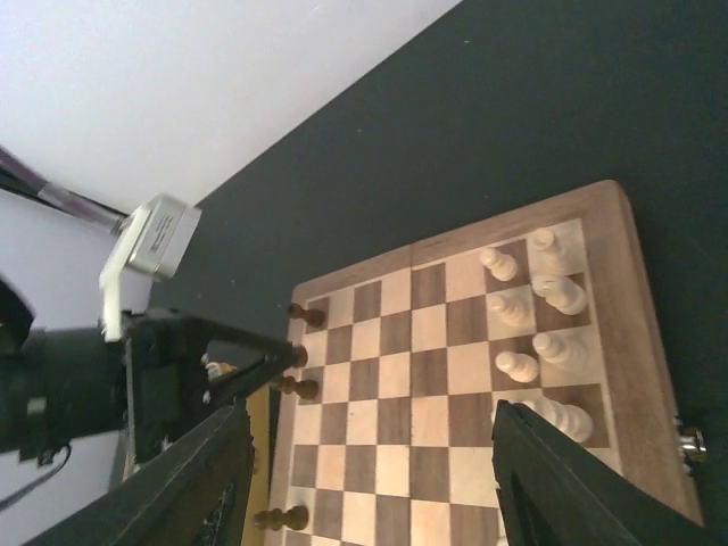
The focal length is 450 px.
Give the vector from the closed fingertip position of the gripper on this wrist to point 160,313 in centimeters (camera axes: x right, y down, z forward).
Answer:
(-10.8, -1.3, 13.9)

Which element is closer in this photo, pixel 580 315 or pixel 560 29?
pixel 580 315

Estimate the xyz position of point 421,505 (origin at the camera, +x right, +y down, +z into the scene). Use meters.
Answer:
(0.037, 0.139, 0.265)

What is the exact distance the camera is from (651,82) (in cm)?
27.9

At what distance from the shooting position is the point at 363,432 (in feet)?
1.03

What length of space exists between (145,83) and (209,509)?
0.64 meters

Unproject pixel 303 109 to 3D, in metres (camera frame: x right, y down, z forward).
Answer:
(-0.079, -0.232, 0.625)

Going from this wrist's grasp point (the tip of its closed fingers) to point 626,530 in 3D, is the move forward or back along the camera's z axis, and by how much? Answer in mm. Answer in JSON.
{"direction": "back", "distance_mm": 46}

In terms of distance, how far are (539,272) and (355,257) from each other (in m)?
0.19

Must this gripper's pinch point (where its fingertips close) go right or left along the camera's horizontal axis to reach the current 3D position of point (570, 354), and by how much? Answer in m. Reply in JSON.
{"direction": "right", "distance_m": 0.100}

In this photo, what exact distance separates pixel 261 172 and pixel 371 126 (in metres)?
0.21

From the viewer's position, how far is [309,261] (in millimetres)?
471

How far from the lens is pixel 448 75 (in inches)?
16.41

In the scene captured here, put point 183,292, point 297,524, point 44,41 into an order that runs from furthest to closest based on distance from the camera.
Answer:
point 183,292 > point 44,41 > point 297,524

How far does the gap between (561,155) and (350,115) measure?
27.4 cm

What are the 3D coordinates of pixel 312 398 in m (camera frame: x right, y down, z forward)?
(-0.038, 0.101, 0.361)

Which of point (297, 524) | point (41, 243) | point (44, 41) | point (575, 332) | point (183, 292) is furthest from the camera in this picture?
point (41, 243)

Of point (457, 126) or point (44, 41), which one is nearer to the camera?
point (457, 126)

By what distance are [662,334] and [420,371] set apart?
0.14 meters

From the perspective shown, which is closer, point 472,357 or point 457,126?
point 472,357

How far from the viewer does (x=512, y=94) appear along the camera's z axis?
1.164ft

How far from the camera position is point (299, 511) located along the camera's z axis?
12.80 inches

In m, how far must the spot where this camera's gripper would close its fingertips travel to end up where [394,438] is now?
0.21

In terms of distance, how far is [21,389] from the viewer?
0.639 ft

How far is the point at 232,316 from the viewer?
54.7cm

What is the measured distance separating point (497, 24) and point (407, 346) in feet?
0.98

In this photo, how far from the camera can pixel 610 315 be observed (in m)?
0.23
